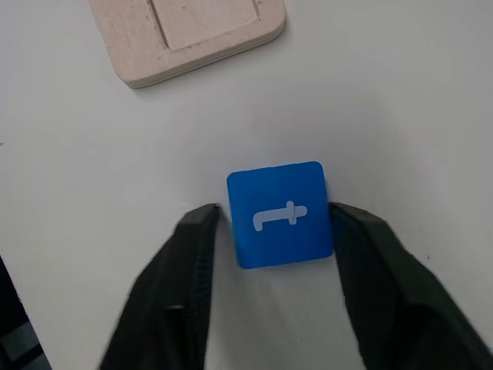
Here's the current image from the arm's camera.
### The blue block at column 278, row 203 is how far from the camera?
Close to 9.9 centimeters.

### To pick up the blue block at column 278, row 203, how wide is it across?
It's about 3.1 centimeters across.

